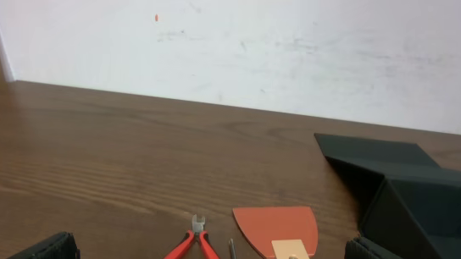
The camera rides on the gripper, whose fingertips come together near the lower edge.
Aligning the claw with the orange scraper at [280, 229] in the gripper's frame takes 7.5 cm right and 14.1 cm down.
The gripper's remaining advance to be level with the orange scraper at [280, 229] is 16.8 cm.
